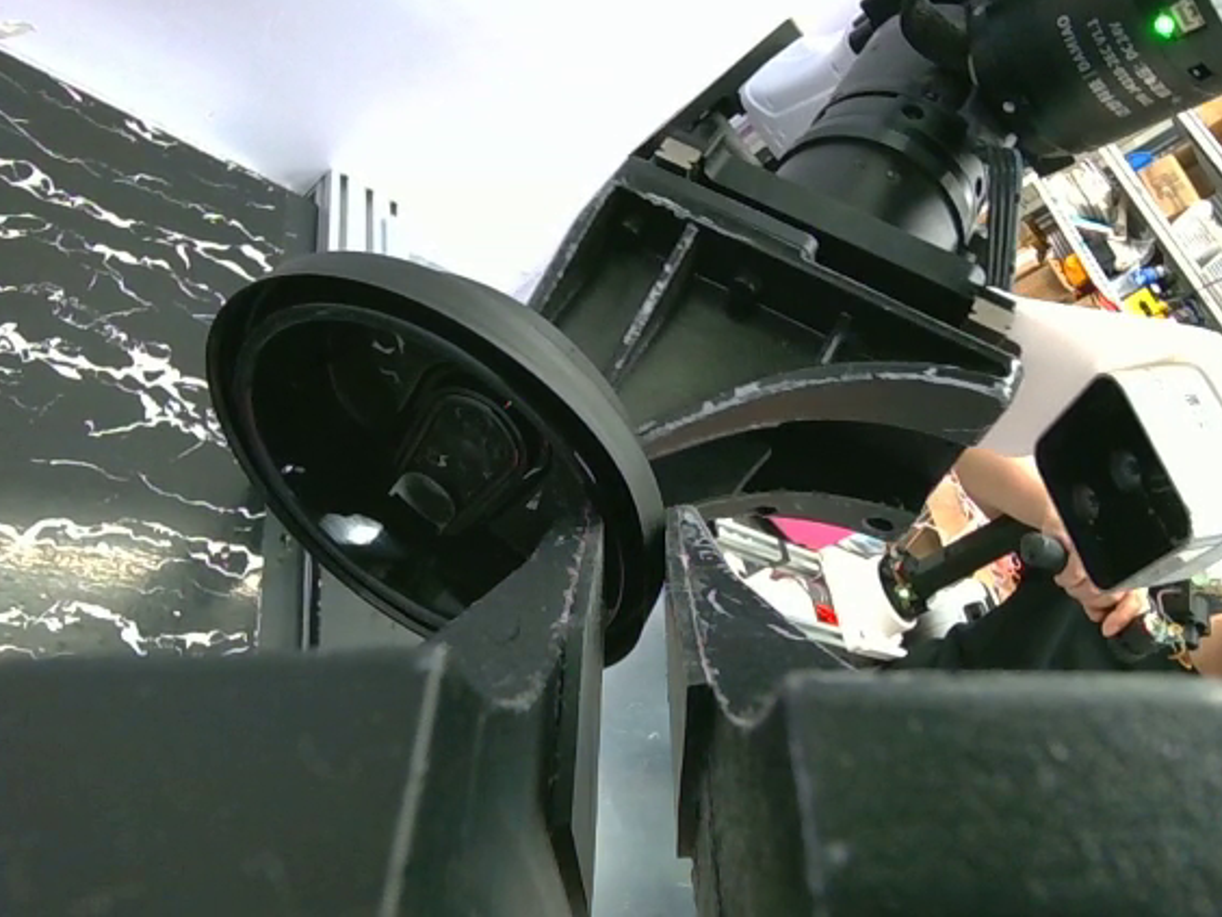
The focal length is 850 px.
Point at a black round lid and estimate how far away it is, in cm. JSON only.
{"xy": [414, 419], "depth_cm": 16.2}
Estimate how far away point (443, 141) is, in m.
0.868
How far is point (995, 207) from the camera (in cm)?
22.5
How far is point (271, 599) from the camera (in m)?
0.591
